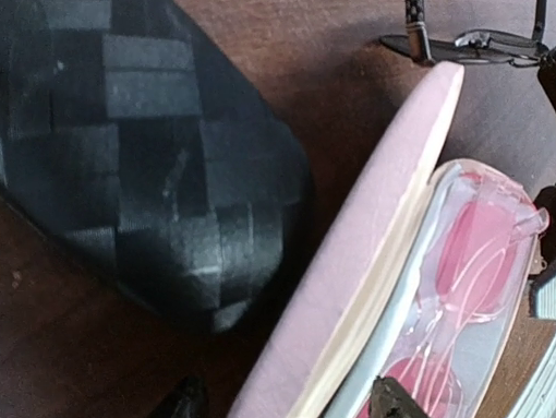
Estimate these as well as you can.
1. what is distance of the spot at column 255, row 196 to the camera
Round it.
8 centimeters
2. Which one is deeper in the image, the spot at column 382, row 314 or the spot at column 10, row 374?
The spot at column 382, row 314
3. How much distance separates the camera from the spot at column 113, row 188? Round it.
6 centimeters
